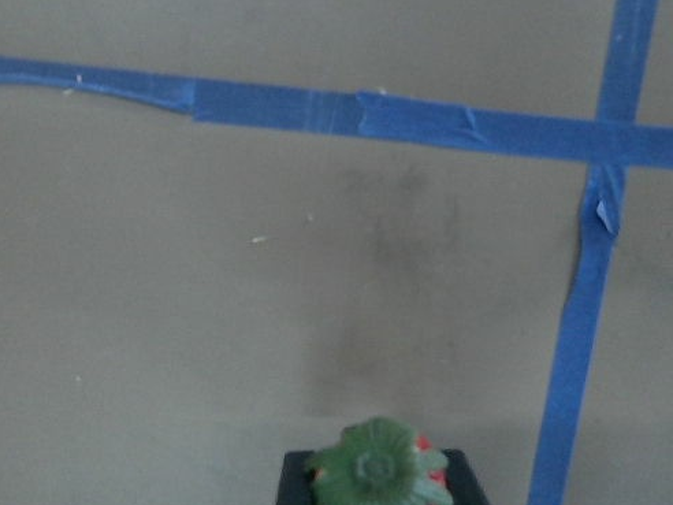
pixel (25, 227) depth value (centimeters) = 16.7
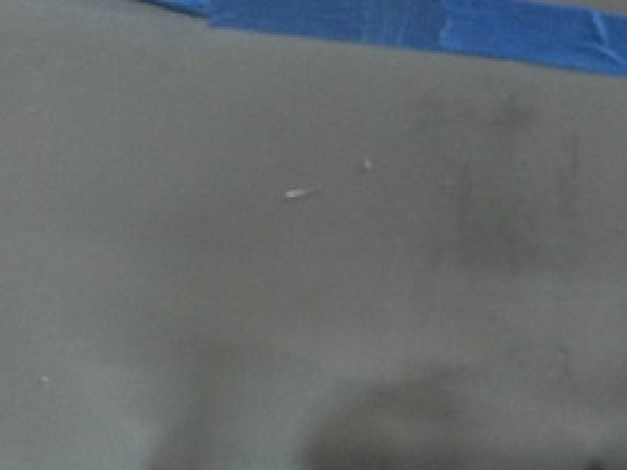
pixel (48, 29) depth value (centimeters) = 12.9
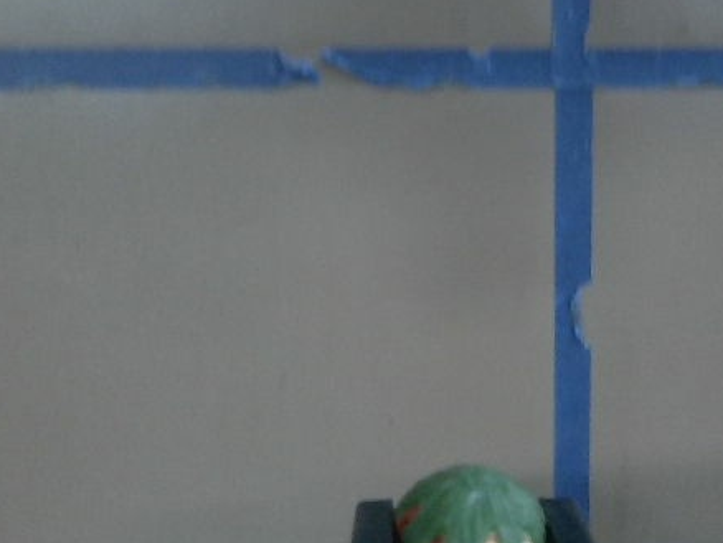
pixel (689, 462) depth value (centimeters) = 20.4
